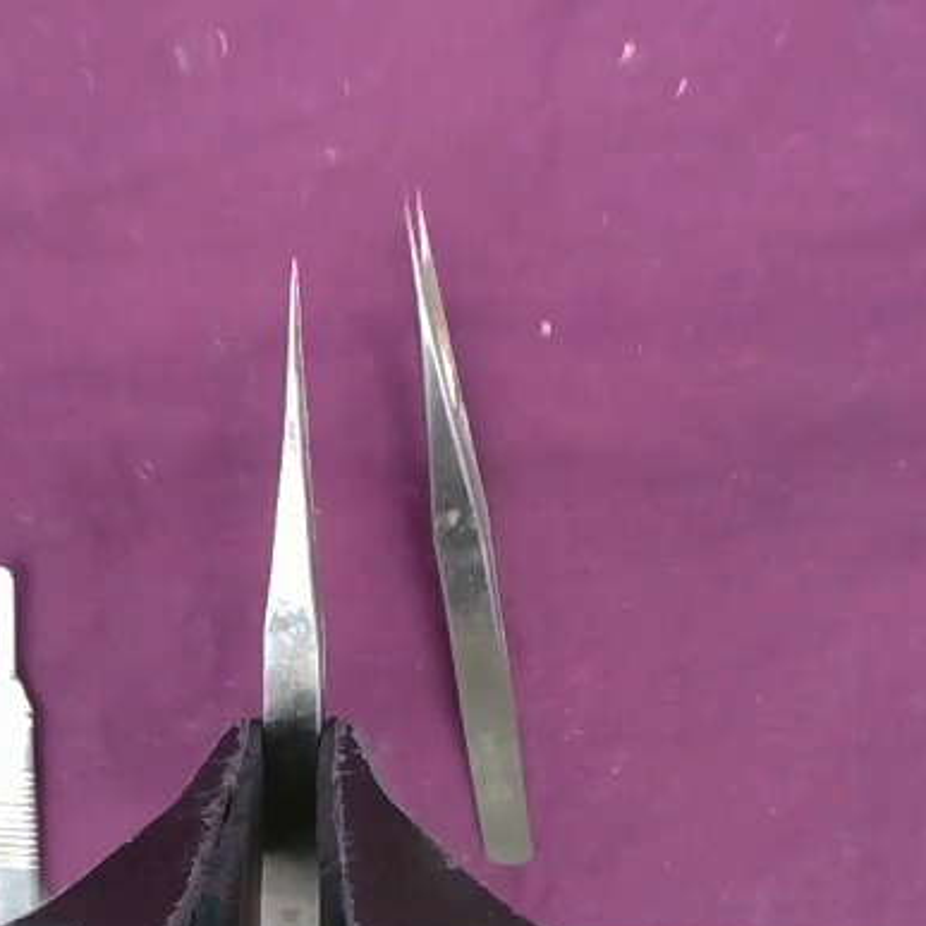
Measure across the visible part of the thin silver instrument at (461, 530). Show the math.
Real span ≈ 13.3 cm
Edges: (411, 205), (512, 863)
Span in the image = sqrt((512 - 411)^2 + (863 - 205)^2) = 666 px
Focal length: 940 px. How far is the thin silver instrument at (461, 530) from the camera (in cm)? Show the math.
Depth = focal length * real span / span in the image = 940 * 13.3 / 666 = 18.8 cm
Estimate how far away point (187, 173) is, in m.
0.163
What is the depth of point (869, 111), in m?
0.162
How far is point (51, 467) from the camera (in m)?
0.176
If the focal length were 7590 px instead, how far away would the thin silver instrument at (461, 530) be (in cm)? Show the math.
Depth = focal length * real span / span in the image = 7590 * 13.3 / 666 = 151.6 cm
